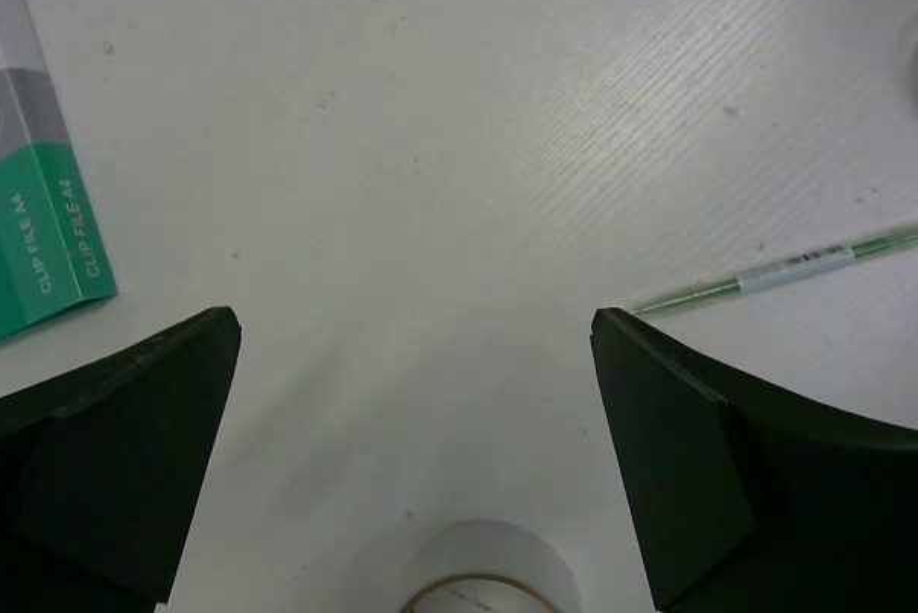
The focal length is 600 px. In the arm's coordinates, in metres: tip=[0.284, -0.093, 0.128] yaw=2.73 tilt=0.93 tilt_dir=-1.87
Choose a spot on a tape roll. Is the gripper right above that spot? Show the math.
Tape roll: at (485, 575)
Spot straight below the gripper: (468, 300)
Gap right in the picture ≈ 0.011 m
Gap up in the picture ≈ -0.108 m
Picture right, in the arm's axes = (cos(yaw), sin(yaw)) = (cos(2.73), sin(2.73)) = (-0.916, 0.400)
Picture up, in the arm's axes = (-sin(yaw), cos(yaw)) = (-0.400, -0.916)
Move = gap right · picture right + gap up · picture up = 0.011 · (-0.916, 0.400) + (-0.108) · (-0.400, -0.916) = (0.033, 0.103) m
Goal = tip + move = (0.284, -0.093) + (0.033, 0.103) = (0.317, 0.010) m
Length of the move = √(0.033² + 0.103²) = 0.108 m
Lined up (within 0.02 m)? 0.108 ≥ 0.02, so no
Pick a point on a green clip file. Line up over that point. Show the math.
Green clip file: at (6, 187)
Spot straight below the gripper: (468, 300)
Gap right in the picture ≈ -0.229 m
Gap up in the picture ≈ 0.057 m
Picture right, in the arm's axes = (cos(yaw), sin(yaw)) = (cos(2.73), sin(2.73)) = (-0.916, 0.400)
Picture up, in the arm's axes = (-sin(yaw), cos(yaw)) = (-0.400, -0.916)
Move = gap right · picture right + gap up · picture up = -0.229 · (-0.916, 0.400) + 0.057 · (-0.400, -0.916) = (0.187, -0.144) m
Goal = tip + move = (0.284, -0.093) + (0.187, -0.144) = (0.471, -0.237) m
Length of the move = √(0.187² + (-0.144)²) = 0.236 m
Lined up to begin with (within 0.02 m)? 0.236 ≥ 0.02, so no
